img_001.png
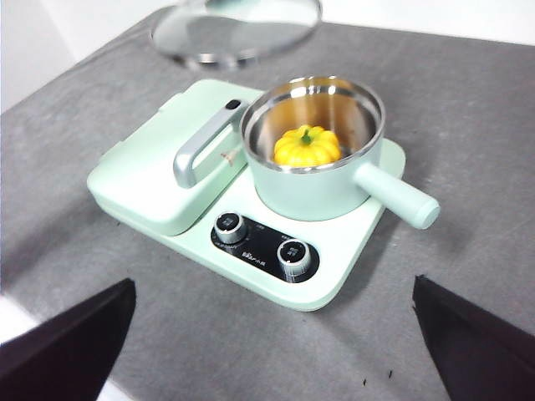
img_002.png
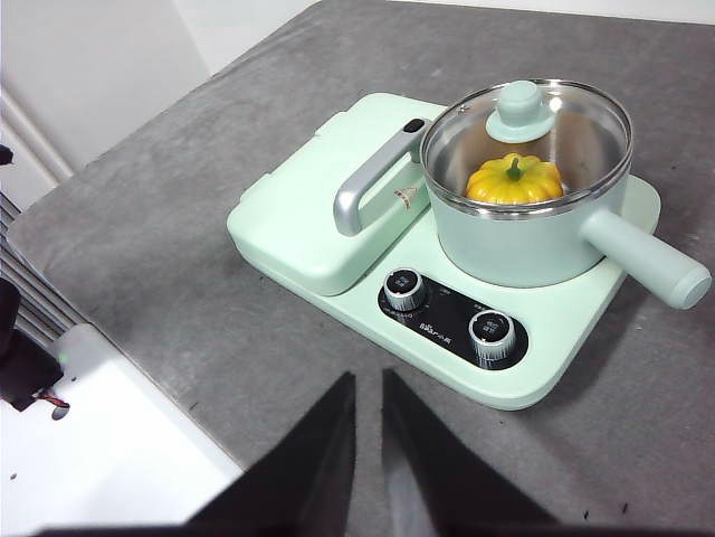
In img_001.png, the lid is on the left.
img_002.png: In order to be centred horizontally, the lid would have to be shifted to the left.
